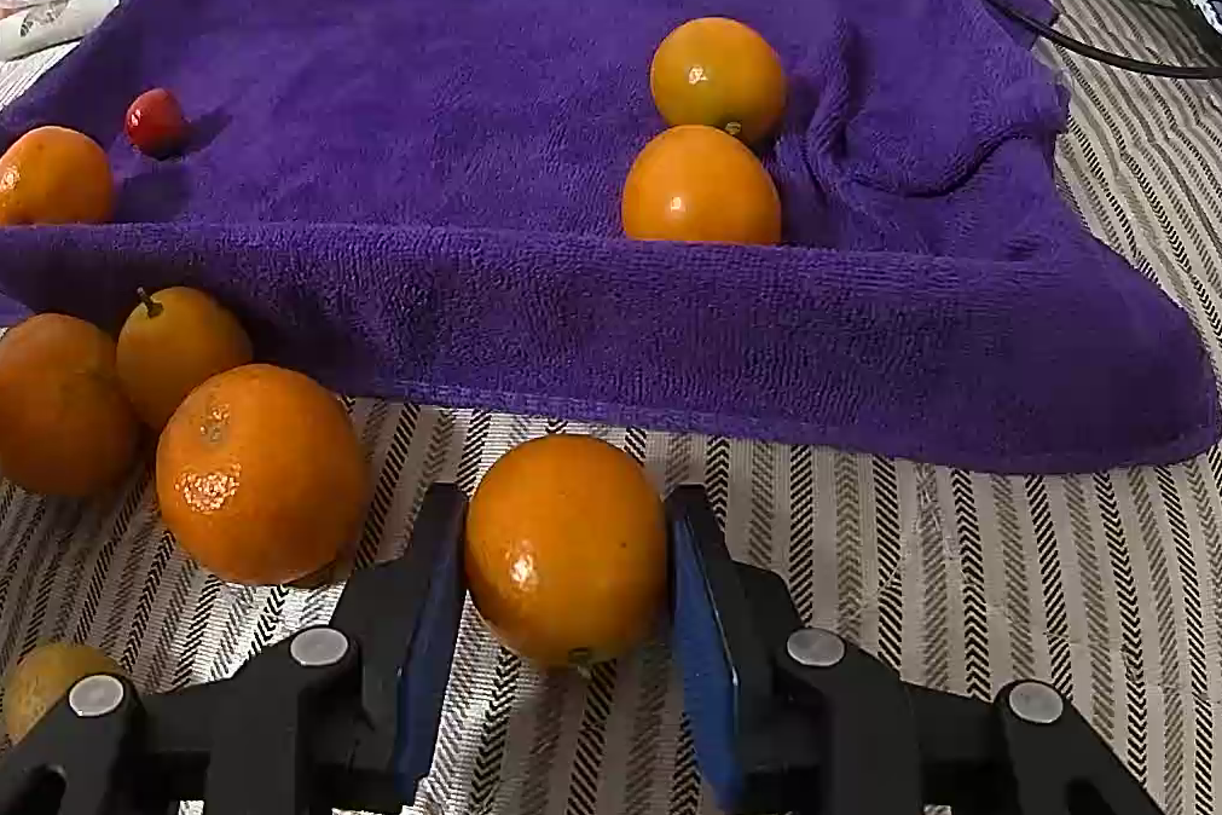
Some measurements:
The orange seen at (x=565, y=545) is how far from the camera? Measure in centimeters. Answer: The orange seen at (x=565, y=545) sits about 10.0 centimeters away.
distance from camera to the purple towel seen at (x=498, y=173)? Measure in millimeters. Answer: Somewhere near 192 millimeters.
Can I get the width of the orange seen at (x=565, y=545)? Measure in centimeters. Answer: I'd estimate 3.0 centimeters.
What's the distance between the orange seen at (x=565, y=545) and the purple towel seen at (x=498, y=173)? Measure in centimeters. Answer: About 11.7 centimeters.
